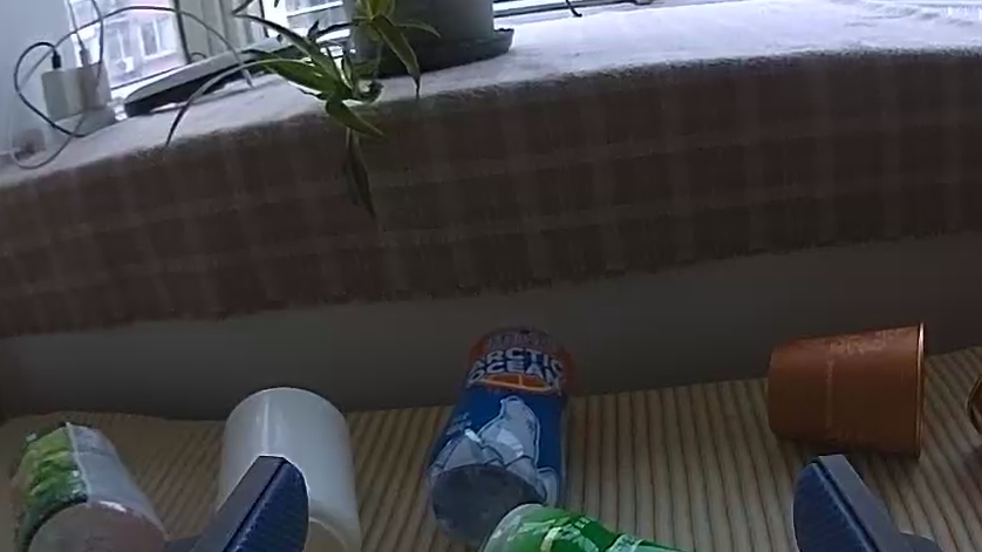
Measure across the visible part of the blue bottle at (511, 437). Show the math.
Real size ≈ 5.8 cm
Edge pixels: (440, 435), (564, 440)
Size in the image = √((564 - 440)² + (440 - 435)²) = 124 px
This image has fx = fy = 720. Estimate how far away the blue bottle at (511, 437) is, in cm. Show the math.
Distance from the camera = focal length × real size / size in the image = 720 × 5.8 / 124 = 33.7 cm
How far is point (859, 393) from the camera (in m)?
0.331
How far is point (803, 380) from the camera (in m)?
0.348
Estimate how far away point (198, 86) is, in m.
0.655
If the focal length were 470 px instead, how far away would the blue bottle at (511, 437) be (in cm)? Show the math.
Distance from the camera = focal length × real size / size in the image = 470 × 5.8 / 124 = 22.0 cm
